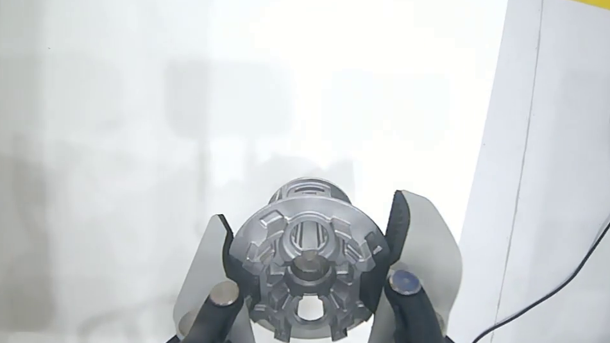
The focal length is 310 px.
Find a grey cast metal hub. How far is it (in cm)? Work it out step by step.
Pixel: (310, 243)
Edges: (255, 213), (363, 321)
Apparent size = sqrt((363 - 255)^2 + (321 - 213)^2) = 153 px
Physical size: about 5.1 cm
Depth = focal length * physical size / apparent size = 310 * 5.1 / 153 = 10.3 cm
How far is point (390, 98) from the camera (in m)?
0.185
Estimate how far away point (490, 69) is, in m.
0.189
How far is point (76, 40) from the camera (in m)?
0.163
